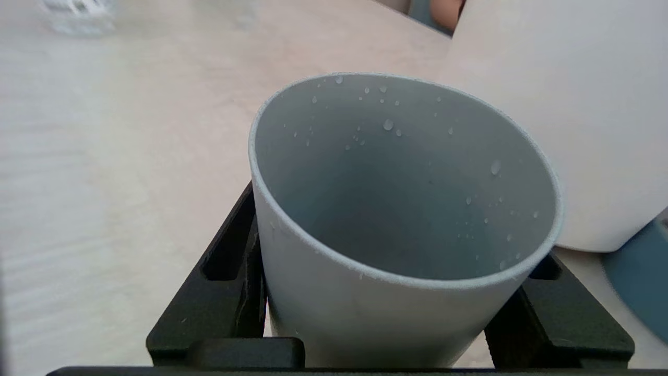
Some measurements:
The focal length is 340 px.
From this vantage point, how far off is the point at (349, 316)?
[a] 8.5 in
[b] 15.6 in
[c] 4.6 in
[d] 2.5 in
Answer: d
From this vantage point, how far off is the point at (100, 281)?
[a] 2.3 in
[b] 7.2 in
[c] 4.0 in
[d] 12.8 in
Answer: b
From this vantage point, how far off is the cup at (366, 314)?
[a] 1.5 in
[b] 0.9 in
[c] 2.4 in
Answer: c
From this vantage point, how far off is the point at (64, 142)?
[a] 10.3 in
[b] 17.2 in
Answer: a
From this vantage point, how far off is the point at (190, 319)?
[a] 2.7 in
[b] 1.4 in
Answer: a
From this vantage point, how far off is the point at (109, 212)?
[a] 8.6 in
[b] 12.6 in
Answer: a
